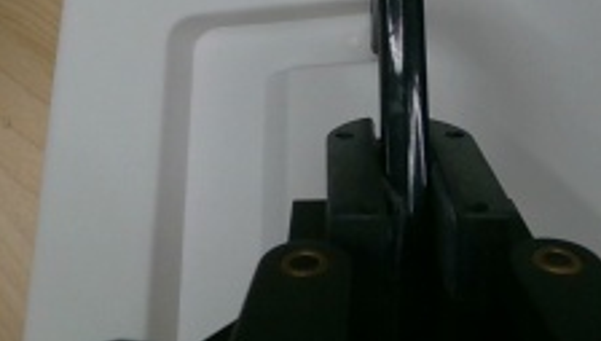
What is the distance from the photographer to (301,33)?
16.1 cm

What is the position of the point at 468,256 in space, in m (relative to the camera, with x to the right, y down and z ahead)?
(0.021, 0.011, 0.073)

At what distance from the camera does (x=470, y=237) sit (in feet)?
0.238

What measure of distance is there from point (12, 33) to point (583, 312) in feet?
0.834

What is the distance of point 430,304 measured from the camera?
0.082 meters

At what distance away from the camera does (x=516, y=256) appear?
2.73 inches

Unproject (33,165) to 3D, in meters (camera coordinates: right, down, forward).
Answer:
(-0.107, -0.003, 0.243)

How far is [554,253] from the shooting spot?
2.76 inches

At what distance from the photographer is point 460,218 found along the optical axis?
0.072 metres

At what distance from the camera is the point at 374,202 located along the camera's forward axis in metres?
0.078

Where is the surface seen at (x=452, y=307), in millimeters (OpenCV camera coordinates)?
(20, 17, 75)

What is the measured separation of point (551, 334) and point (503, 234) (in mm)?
17

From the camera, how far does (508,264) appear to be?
0.069m

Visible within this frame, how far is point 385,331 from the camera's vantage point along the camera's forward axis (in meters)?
0.076
